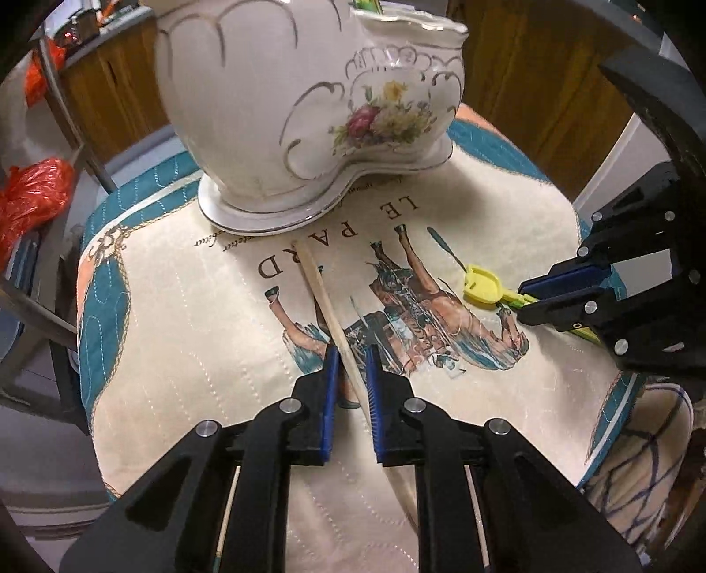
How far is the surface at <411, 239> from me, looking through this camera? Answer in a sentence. Seen from the camera, the surface at <411, 239> lies at a depth of 0.160 metres.
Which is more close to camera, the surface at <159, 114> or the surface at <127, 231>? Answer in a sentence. The surface at <159, 114> and the surface at <127, 231> differ in depth, and the closer of them is the surface at <127, 231>.
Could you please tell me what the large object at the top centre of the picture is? A white floral ceramic pot
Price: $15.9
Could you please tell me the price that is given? $15.9
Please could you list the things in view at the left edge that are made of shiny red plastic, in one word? Bags
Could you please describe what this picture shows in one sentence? A black gripper with blue-edged jaws is at a thin wooden stick over a printed cloth, with a white floral ceramic pot behind it and another black gripper holding a yellow-ended utensil on the right.
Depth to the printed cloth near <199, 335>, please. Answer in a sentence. Along the camera's viewing axis, the printed cloth near <199, 335> is 0.127 metres out.
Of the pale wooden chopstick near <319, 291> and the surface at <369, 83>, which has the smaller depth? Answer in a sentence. Of the pale wooden chopstick near <319, 291> and the surface at <369, 83>, the camera is closer to the surface at <369, 83>.
